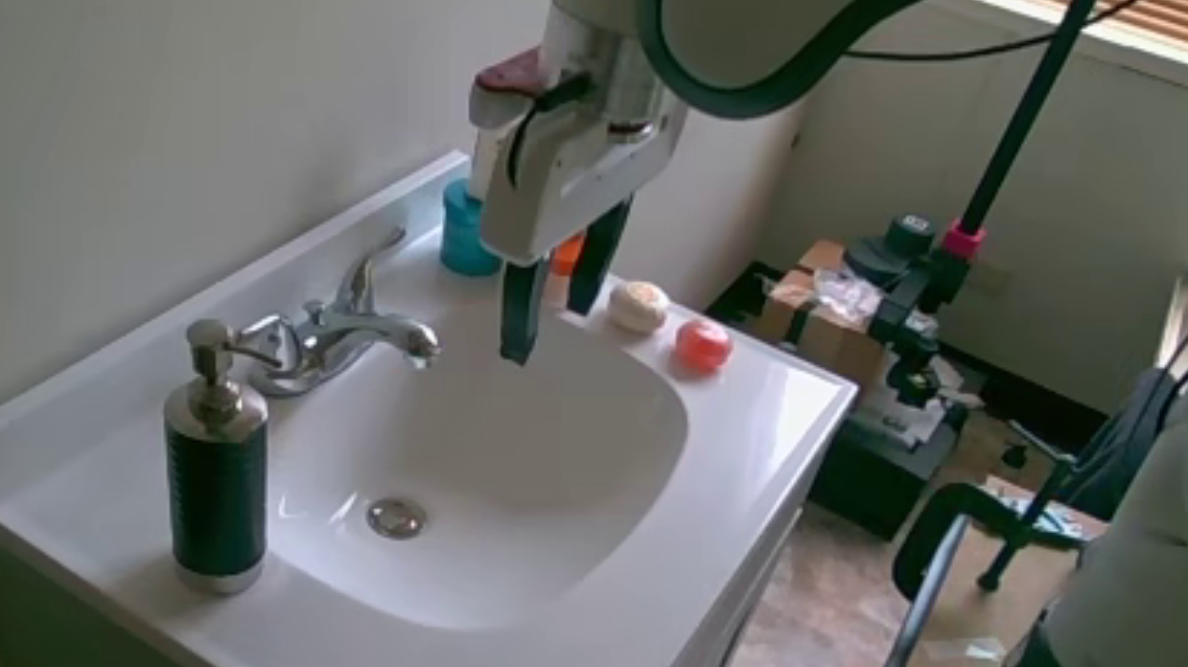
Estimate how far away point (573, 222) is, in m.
0.71
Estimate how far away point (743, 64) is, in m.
0.52
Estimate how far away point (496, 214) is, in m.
0.67
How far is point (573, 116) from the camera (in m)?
0.66
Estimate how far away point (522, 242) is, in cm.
66.5
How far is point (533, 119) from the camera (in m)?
0.63
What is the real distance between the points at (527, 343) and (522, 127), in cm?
17.2
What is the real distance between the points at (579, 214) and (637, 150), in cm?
7.0
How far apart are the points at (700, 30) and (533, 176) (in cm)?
14.4
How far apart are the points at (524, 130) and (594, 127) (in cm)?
5.9
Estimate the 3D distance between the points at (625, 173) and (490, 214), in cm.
12.3
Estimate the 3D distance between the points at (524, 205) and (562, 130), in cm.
4.6
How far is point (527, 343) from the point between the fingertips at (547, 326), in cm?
5.2
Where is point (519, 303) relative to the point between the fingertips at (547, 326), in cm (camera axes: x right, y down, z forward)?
-2.3, -0.6, -6.5
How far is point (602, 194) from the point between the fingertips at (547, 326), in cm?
11.6
